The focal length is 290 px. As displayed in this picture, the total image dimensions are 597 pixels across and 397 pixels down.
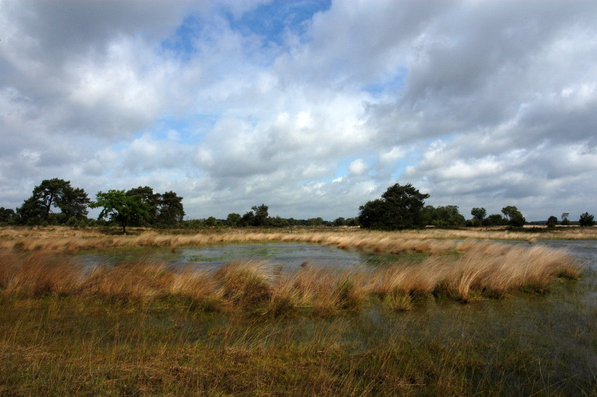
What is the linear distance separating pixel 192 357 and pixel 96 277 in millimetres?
6128

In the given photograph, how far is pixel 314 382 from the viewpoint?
11.1 feet

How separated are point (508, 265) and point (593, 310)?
113 inches

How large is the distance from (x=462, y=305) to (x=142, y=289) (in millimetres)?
7914

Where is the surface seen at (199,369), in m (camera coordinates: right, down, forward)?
(-1.20, 2.08, 3.57)

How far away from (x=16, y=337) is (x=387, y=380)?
562 centimetres

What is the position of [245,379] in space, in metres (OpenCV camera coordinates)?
(-0.62, 2.13, 3.45)

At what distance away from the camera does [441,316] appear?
20.4 feet

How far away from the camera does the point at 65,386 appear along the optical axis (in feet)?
10.2

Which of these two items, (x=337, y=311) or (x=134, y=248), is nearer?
(x=337, y=311)

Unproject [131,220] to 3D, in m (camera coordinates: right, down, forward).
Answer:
(-18.62, 2.47, 32.78)

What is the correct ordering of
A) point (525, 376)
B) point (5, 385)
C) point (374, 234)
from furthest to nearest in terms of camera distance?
point (374, 234) > point (525, 376) > point (5, 385)

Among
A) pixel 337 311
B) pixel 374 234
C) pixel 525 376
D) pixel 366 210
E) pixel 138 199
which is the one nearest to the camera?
pixel 525 376

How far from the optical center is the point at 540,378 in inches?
148

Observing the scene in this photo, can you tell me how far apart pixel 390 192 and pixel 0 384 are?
175 ft

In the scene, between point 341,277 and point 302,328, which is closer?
point 302,328

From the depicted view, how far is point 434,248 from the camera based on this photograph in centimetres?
1862

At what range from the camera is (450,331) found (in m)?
5.28

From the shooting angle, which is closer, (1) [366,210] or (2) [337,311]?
(2) [337,311]

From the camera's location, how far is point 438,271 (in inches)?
346

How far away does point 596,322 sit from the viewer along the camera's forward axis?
5742mm

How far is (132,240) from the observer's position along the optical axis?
74.8ft

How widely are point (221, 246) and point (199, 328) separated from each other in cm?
1948
